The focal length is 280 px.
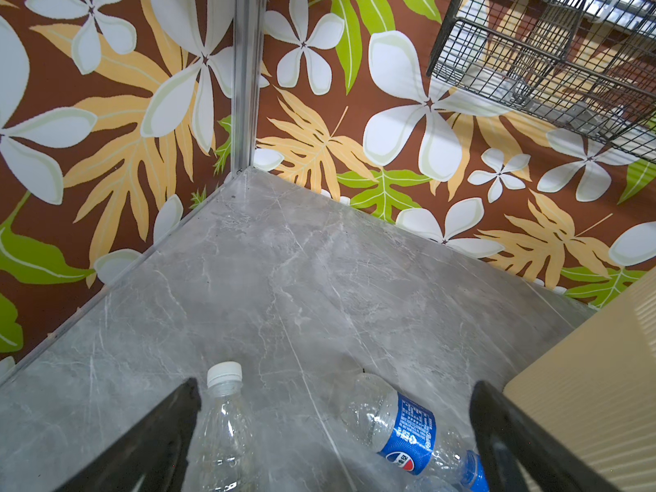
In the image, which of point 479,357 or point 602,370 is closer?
point 602,370

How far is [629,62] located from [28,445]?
0.773 meters

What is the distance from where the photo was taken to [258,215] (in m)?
0.494

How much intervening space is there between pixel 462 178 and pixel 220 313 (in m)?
0.469

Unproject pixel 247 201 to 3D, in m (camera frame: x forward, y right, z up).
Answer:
(0.511, -0.149, 0.077)

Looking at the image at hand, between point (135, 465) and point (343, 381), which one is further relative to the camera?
point (343, 381)

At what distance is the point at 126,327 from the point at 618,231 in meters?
0.784

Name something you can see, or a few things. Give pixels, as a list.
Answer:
- clear white-capped bottle [224, 425]

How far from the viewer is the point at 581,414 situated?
240mm

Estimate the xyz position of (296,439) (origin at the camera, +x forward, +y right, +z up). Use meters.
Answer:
(0.284, -0.032, -0.184)

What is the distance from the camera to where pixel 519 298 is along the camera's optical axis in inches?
20.50

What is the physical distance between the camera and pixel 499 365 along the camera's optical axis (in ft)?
1.334

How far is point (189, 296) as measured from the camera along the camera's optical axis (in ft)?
1.177

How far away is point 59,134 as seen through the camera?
0.256 metres

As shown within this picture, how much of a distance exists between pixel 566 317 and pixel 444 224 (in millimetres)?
277

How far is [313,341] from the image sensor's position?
36.0 cm

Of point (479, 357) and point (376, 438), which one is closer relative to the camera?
point (376, 438)

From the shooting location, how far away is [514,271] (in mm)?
598
